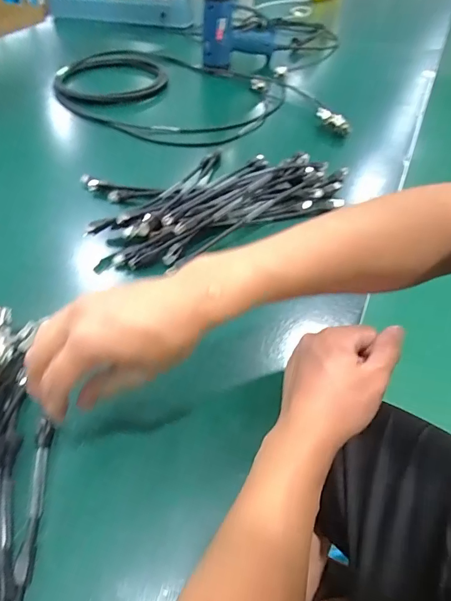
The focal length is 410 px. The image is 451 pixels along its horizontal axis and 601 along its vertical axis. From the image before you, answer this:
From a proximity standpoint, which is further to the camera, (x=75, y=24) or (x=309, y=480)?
(x=75, y=24)

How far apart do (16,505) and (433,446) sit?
0.56 m

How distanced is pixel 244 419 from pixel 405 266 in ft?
0.64

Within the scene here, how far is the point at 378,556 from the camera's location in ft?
1.77

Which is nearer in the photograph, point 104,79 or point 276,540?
point 276,540

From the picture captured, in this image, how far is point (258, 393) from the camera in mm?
416

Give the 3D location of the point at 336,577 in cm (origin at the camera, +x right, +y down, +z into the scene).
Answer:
(18.5, 47.2, 73.5)

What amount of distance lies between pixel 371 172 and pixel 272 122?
30.32 inches

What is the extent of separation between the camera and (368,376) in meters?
0.34

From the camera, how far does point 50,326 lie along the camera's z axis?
0.29m

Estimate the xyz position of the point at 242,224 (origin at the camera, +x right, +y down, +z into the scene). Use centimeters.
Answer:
(2.1, -10.8, 56.9)

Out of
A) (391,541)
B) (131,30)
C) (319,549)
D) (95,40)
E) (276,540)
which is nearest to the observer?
(276,540)

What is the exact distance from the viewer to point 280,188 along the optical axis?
2.047ft

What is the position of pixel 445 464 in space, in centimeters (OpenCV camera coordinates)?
(30.3, 22.8, 61.0)

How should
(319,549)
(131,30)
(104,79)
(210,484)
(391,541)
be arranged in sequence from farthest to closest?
(131,30), (104,79), (319,549), (391,541), (210,484)

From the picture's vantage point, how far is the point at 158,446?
372 mm

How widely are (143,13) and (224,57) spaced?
1.724 ft

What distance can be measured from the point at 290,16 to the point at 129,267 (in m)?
1.30

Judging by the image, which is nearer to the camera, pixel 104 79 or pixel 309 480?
pixel 309 480

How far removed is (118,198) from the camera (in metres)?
0.60

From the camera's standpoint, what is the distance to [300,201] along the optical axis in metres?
0.60

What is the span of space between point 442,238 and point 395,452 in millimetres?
408

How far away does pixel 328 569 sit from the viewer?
74.6 centimetres
